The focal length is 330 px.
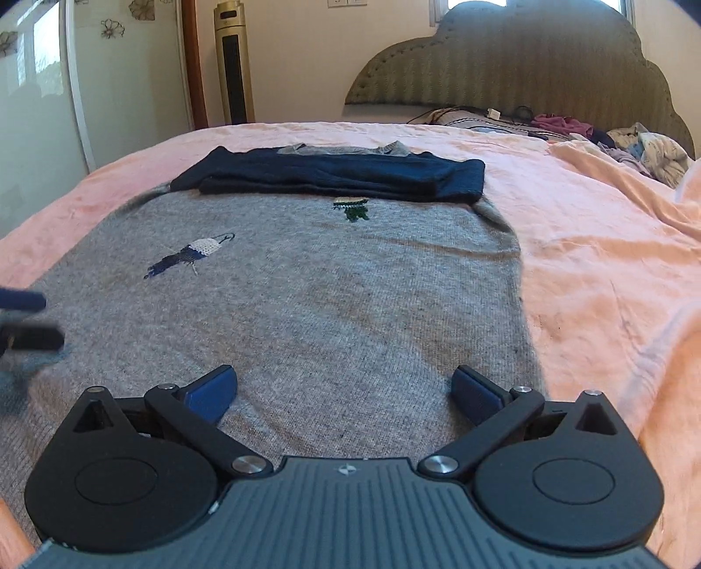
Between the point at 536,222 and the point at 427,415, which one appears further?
the point at 536,222

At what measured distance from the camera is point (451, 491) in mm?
49

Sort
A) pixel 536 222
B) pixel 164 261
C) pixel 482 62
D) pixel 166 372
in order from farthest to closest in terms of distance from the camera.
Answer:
pixel 482 62, pixel 536 222, pixel 164 261, pixel 166 372

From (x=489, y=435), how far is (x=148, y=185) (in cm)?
53.4

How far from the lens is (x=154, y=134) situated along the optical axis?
113.6 centimetres

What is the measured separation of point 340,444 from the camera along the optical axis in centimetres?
11.9

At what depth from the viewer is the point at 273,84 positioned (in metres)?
1.262

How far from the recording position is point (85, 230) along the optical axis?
317mm

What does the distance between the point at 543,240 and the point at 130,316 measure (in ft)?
1.044

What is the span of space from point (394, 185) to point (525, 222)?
13.4 centimetres

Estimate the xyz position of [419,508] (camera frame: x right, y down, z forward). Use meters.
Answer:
(0.012, 0.036, 0.045)

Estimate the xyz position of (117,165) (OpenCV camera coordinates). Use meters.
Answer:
(-0.530, -0.297, 0.578)

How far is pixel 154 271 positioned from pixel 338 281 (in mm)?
147

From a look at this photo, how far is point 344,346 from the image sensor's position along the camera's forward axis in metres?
0.160

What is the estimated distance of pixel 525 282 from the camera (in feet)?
0.637

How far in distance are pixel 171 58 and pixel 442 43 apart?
1.232 metres

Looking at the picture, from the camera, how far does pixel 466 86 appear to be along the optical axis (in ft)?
3.731

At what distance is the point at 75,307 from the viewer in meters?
0.191

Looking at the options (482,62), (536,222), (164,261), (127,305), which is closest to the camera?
(127,305)

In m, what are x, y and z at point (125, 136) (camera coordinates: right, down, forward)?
(-0.858, -0.610, 0.951)

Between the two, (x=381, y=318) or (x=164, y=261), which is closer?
(x=381, y=318)

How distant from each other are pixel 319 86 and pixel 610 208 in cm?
133.8
